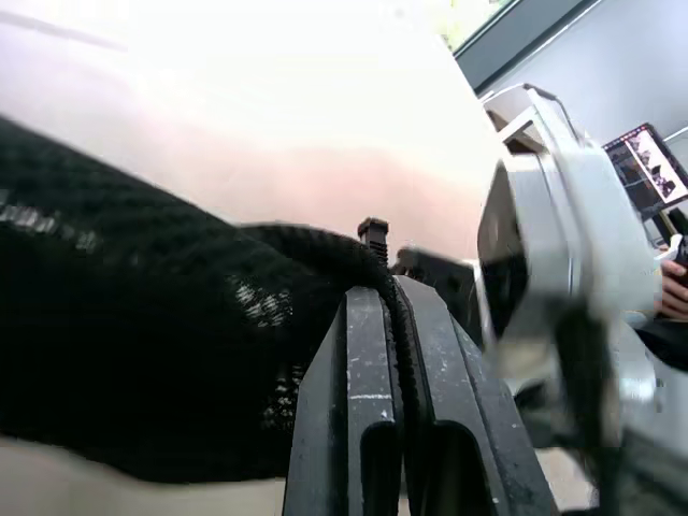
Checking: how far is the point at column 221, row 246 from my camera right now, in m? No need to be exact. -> It's about 0.09 meters away.
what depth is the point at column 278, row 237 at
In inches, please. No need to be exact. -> The camera is 4 inches from the point at column 278, row 237.
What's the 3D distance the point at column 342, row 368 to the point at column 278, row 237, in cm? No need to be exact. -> About 5 centimeters.
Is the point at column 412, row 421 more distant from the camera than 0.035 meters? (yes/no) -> yes
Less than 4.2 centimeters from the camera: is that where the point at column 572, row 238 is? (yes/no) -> no
